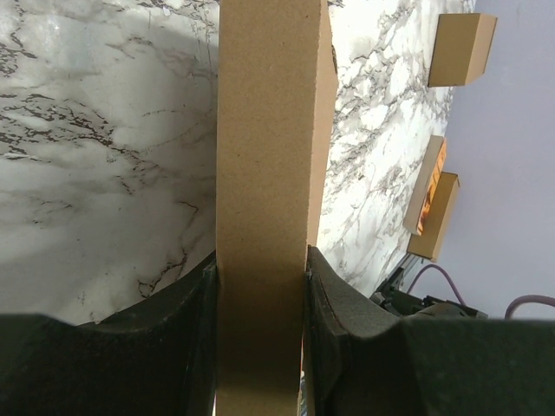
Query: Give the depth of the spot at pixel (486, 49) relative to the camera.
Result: Around 56.2 cm
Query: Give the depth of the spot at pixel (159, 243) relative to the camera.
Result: Around 17.0 cm
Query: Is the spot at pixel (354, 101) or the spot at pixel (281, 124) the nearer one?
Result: The spot at pixel (281, 124)
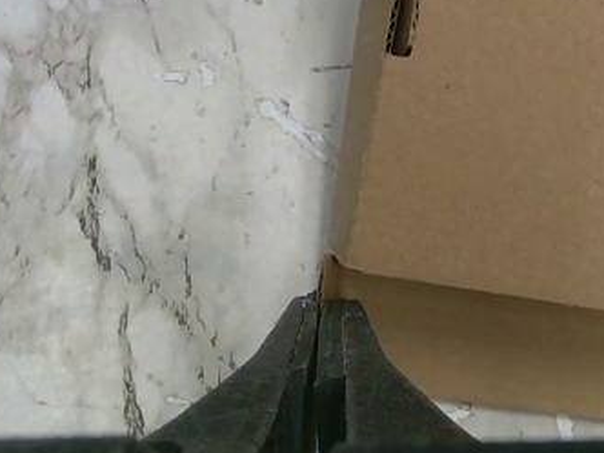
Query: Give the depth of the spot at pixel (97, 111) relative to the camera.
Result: Around 18.6 cm
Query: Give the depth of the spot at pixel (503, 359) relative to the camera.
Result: Around 15.5 cm
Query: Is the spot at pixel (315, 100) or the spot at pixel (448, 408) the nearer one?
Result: The spot at pixel (448, 408)
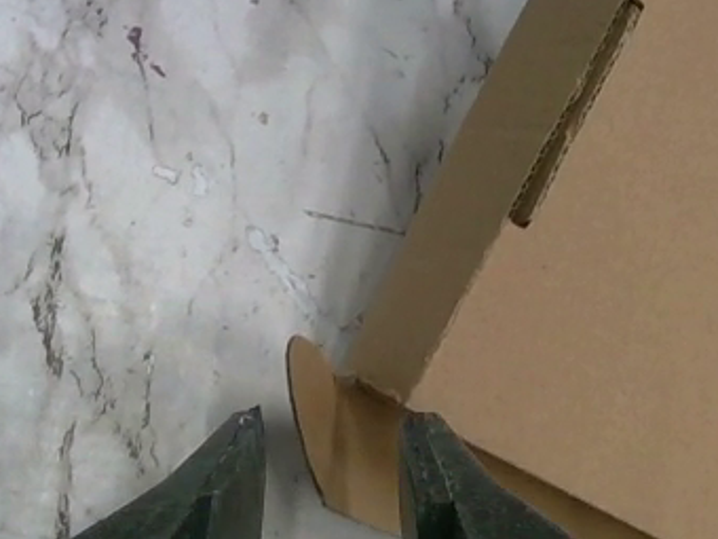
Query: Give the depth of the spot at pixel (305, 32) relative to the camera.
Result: Around 23.4 cm
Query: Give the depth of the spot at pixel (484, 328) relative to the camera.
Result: Around 15.6 cm
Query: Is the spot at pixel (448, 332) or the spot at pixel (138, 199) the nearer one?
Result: The spot at pixel (448, 332)
